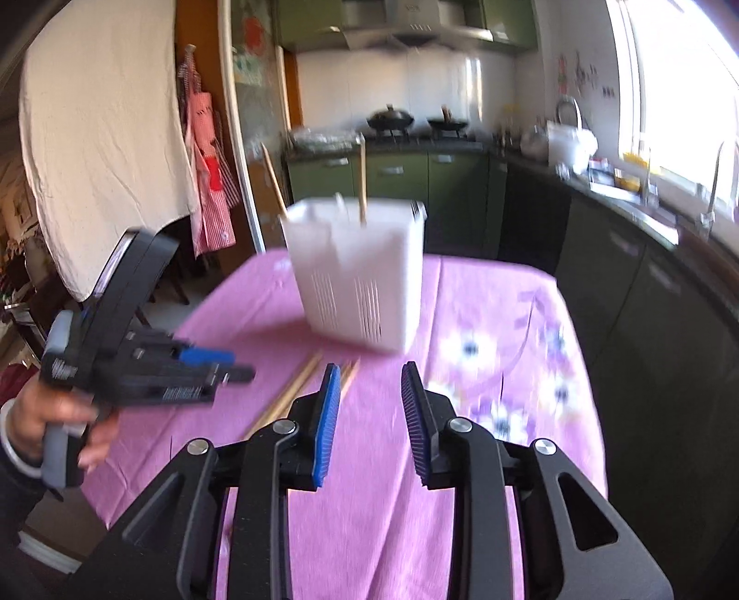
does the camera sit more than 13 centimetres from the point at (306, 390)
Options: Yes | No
Yes
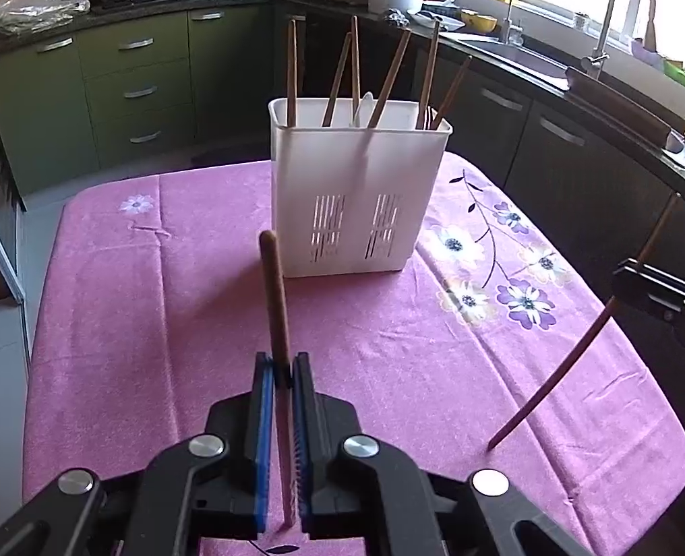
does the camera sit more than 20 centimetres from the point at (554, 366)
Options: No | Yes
Yes
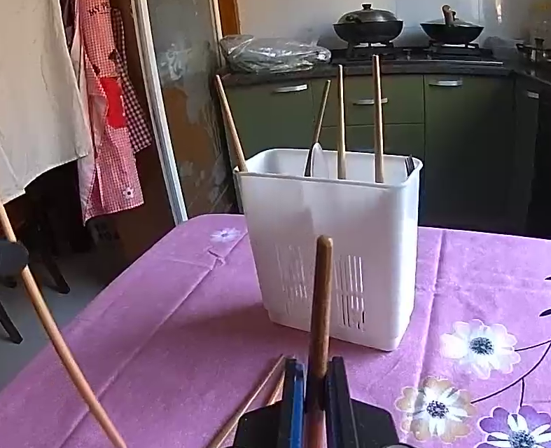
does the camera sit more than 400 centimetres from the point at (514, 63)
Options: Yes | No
No
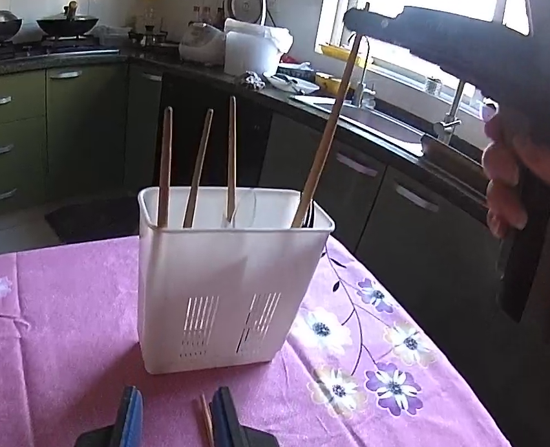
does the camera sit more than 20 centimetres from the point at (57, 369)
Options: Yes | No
Yes
